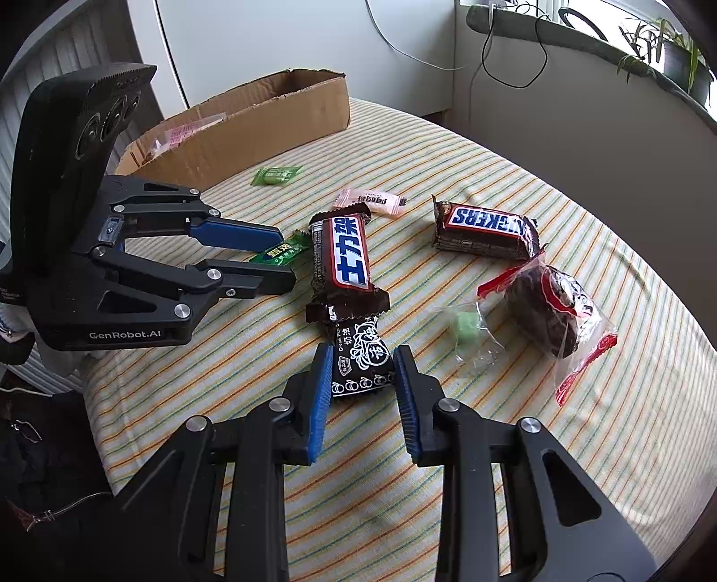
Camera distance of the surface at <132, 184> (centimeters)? about 12.5 centimeters
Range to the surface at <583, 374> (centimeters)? about 10.7 centimeters
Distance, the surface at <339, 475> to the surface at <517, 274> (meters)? about 0.124 meters
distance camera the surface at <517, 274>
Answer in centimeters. about 12.1 centimeters
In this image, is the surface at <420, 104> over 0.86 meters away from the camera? no
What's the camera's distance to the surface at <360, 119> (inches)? about 11.6 inches
